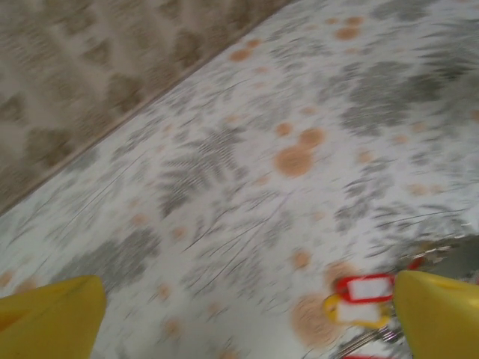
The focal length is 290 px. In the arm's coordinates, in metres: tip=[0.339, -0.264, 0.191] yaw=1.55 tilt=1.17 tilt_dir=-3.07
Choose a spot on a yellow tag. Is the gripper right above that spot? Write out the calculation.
Yellow tag: at (349, 310)
Going straight down, the gripper lands: below the image
Error right in the image ≈ 0.047 m
Error up in the image ≈ 0.037 m
Image right, in the arm's axes = (cos(yaw), sin(yaw)) = (cos(1.55), sin(1.55)) = (0.021, 1.000)
Image up, in the arm's axes = (-sin(yaw), cos(yaw)) = (-1.000, 0.021)
Move = error right * image right + error up * image up = 0.047 * (0.021, 1.000) + 0.037 * (-1.000, 0.021) = (-0.036, 0.048) m
Target = tip + move = (0.339, -0.264) + (-0.036, 0.048) = (0.303, -0.216) m
Distance to move = sqrt((-0.036)^2 + 0.048^2) = 0.060 m
Lined up (within 0.02 m)? 0.060 >= 0.02, so no
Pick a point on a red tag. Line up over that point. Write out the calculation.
Red tag: at (367, 287)
Going straight down, the gripper lands: below the image
Error right in the image ≈ 0.066 m
Error up in the image ≈ 0.054 m
Image right, in the arm's axes = (cos(yaw), sin(yaw)) = (cos(1.55), sin(1.55)) = (0.021, 1.000)
Image up, in the arm's axes = (-sin(yaw), cos(yaw)) = (-1.000, 0.021)
Move = error right * image right + error up * image up = 0.066 * (0.021, 1.000) + 0.054 * (-1.000, 0.021) = (-0.053, 0.067) m
Target = tip + move = (0.339, -0.264) + (-0.053, 0.067) = (0.286, -0.197) m
Distance to move = sqrt((-0.053)^2 + 0.067^2) = 0.085 m
Lined up before moving (within 0.02 m)? 0.085 >= 0.02, so no
